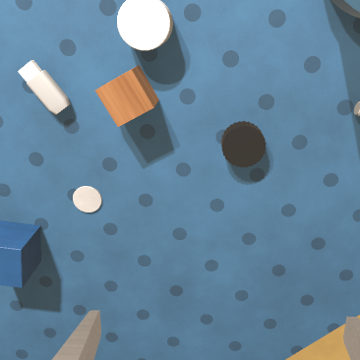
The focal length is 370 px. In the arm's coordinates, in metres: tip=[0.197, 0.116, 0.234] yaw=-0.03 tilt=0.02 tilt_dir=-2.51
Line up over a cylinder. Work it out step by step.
Cylinder: at (144, 22)
Spot straight below the gripper: (213, 150)
Offset right in the picture ≈ -0.051 m
Offset up in the picture ≈ 0.102 m
Picture right, in the arm's axes = (cos(yaw), sin(yaw)) = (cos(-0.03), sin(-0.03)) = (1.000, -0.030)
Picture up, in the arm's axes = (-sin(yaw), cos(yaw)) = (0.030, 1.000)
Move = offset right * picture right + offset up * picture up = -0.051 * (1.000, -0.030) + 0.102 * (0.030, 1.000) = (-0.048, 0.104) m
New position = tip + move = (0.197, 0.116) + (-0.048, 0.104) = (0.149, 0.220) m
Length of the move = sqrt((-0.048)^2 + 0.104^2) = 0.115 m
Lined up already (within 0.02 m)? 0.115 >= 0.02, so no
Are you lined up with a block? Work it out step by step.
Block: at (128, 95)
Spot straight below the gripper: (213, 150)
Offset right in the picture ≈ -0.064 m
Offset up in the picture ≈ 0.051 m
Picture right, in the arm's axes = (cos(yaw), sin(yaw)) = (cos(-0.03), sin(-0.03)) = (1.000, -0.030)
Picture up, in the arm's axes = (-sin(yaw), cos(yaw)) = (0.030, 1.000)
Move = offset right * picture right + offset up * picture up = -0.064 * (1.000, -0.030) + 0.051 * (0.030, 1.000) = (-0.062, 0.053) m
New position = tip + move = (0.197, 0.116) + (-0.062, 0.053) = (0.135, 0.169) m
Length of the move = sqrt((-0.062)^2 + 0.053^2) = 0.082 m
Lined up (within 0.02 m)? 0.082 >= 0.02, so no
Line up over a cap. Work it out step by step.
Cap: at (243, 143)
Spot straight below the gripper: (213, 150)
Offset right in the picture ≈ 0.024 m
Offset up in the picture ≈ 0.012 m
Picture right, in the arm's axes = (cos(yaw), sin(yaw)) = (cos(-0.03), sin(-0.03)) = (1.000, -0.030)
Picture up, in the arm's axes = (-sin(yaw), cos(yaw)) = (0.030, 1.000)
Move = offset right * picture right + offset up * picture up = 0.024 * (1.000, -0.030) + 0.012 * (0.030, 1.000) = (0.024, 0.011) m
New position = tip + move = (0.197, 0.116) + (0.024, 0.011) = (0.221, 0.127) m
Length of the move = sqrt(0.024^2 + 0.011^2) = 0.026 m
Lined up already (within 0.02 m)? 0.026 >= 0.02, so no
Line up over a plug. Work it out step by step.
Plug: at (44, 88)
Spot straight below the gripper: (213, 150)
Offset right in the picture ≈ -0.134 m
Offset up in the picture ≈ 0.052 m
Picture right, in the arm's axes = (cos(yaw), sin(yaw)) = (cos(-0.03), sin(-0.03)) = (1.000, -0.030)
Picture up, in the arm's axes = (-sin(yaw), cos(yaw)) = (0.030, 1.000)
Move = offset right * picture right + offset up * picture up = -0.134 * (1.000, -0.030) + 0.052 * (0.030, 1.000) = (-0.132, 0.056) m
New position = tip + move = (0.197, 0.116) + (-0.132, 0.056) = (0.065, 0.172) m
Length of the move = sqrt((-0.132)^2 + 0.056^2) = 0.143 m
Lined up already (within 0.02 m)? 0.143 >= 0.02, so no
